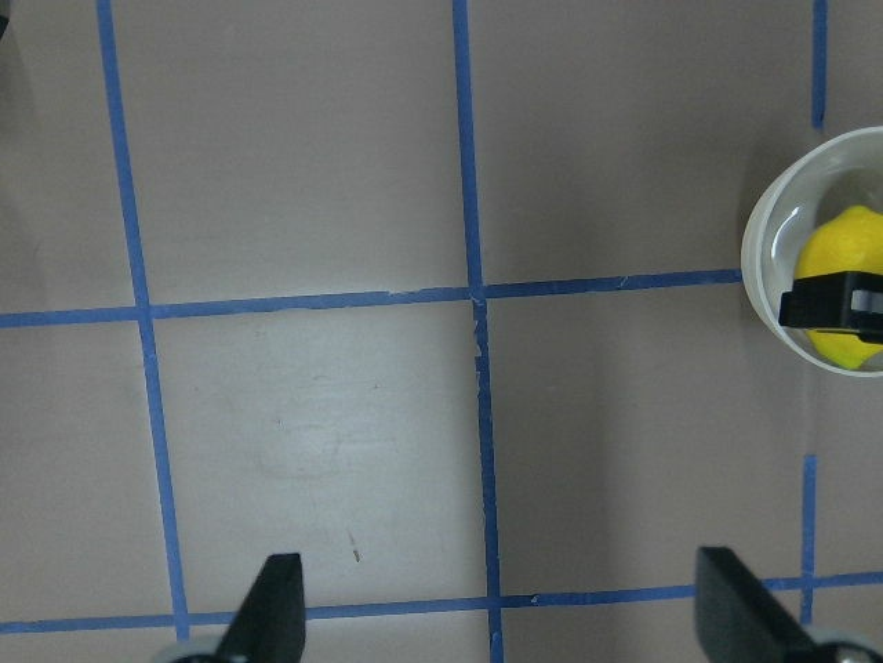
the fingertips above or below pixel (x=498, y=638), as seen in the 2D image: above
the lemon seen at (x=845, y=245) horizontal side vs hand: right
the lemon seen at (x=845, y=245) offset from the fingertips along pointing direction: 9.7 in
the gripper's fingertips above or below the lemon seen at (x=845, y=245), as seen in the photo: below
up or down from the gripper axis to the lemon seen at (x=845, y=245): up
